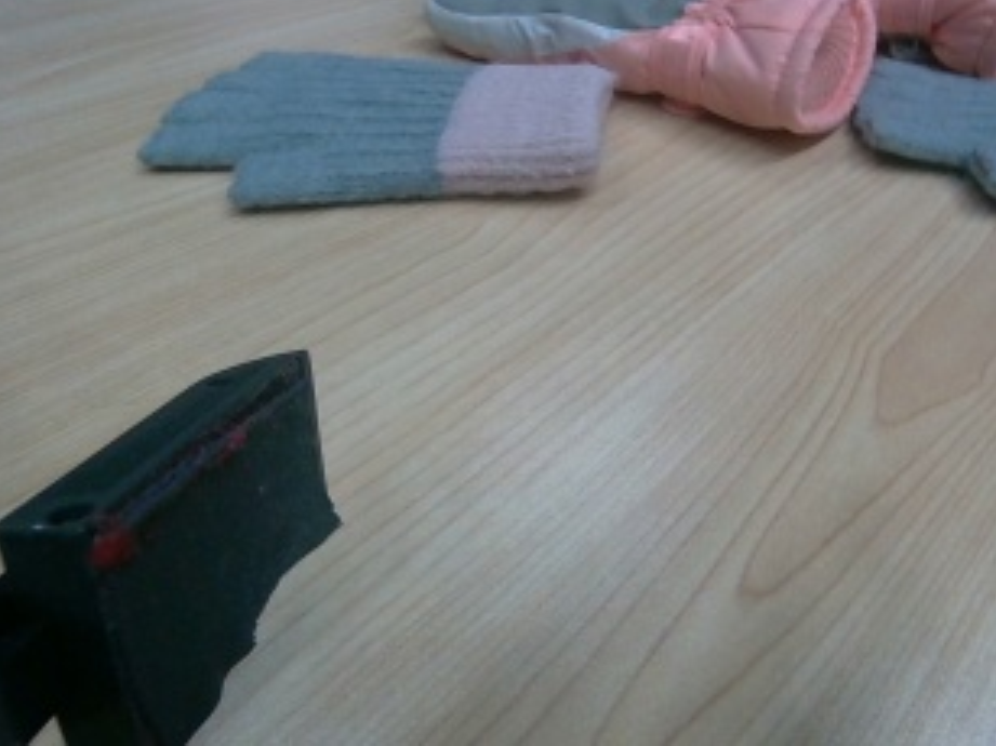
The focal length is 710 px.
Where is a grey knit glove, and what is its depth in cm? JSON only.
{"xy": [335, 128], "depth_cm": 24.0}
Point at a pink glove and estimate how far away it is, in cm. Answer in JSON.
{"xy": [971, 8], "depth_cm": 28.4}
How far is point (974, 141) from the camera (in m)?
0.252
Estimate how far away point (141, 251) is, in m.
0.205
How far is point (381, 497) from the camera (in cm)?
14.6
